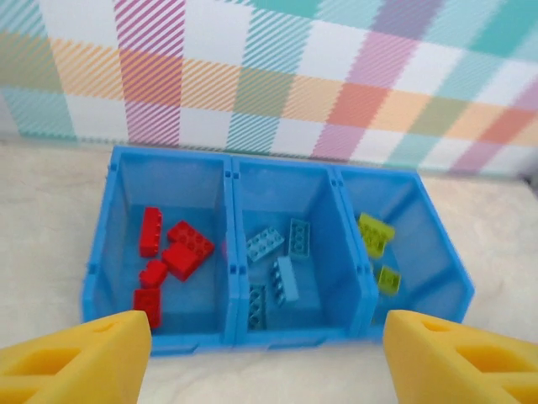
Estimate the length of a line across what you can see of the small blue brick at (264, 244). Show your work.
True size ≈ 3.3 cm
Opposite edges: (257, 234), (269, 252)
Size in pixels = sqrt((269 - 257)^2 + (252 - 234)^2) = 22 px
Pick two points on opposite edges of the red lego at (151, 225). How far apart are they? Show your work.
True size ≈ 6.9 cm
Opposite edges: (147, 256), (154, 207)
Size in pixels = sqrt((154 - 147)^2 + (256 - 207)^2) = 49 px
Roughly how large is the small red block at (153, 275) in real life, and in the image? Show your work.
True size ≈ 3.5 cm
Opposite edges: (153, 260), (153, 288)
Size in pixels = 288 - 260 = 28 px
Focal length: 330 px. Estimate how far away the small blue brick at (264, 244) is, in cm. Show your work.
Depth = focal length * true size / size in pixels = 330 * 3.3 / 22 = 49.5 cm
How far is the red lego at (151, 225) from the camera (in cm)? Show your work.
Depth = focal length * true size / size in pixels = 330 * 6.9 / 49 = 46.5 cm
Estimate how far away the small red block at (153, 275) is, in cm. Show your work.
Depth = focal length * true size / size in pixels = 330 * 3.5 / 28 = 41.2 cm
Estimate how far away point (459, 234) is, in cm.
63.6
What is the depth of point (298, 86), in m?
0.544
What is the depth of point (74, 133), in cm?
56.3
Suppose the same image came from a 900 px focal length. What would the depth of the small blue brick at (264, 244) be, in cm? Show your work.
Depth = focal length * true size / size in pixels = 900 * 3.3 / 22 = 135.0 cm
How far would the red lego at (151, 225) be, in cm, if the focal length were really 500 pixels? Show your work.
Depth = focal length * true size / size in pixels = 500 * 6.9 / 49 = 70.4 cm
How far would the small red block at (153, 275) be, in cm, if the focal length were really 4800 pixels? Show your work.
Depth = focal length * true size / size in pixels = 4800 * 3.5 / 28 = 600.0 cm
